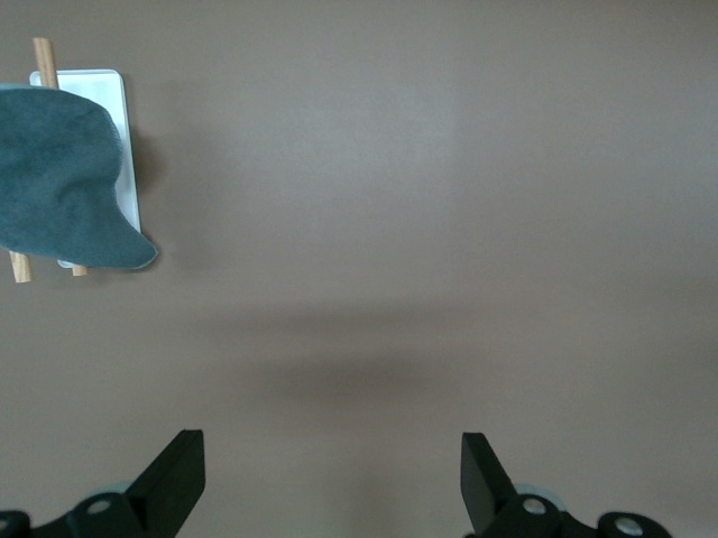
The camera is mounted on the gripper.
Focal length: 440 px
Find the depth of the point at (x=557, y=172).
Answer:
Approximately 22.3 inches.
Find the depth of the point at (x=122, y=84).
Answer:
Approximately 20.8 inches.
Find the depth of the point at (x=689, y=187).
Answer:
Approximately 22.6 inches.
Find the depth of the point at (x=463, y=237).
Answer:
Approximately 22.7 inches.
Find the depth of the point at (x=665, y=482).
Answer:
Approximately 25.5 inches.
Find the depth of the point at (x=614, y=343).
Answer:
Approximately 23.9 inches.
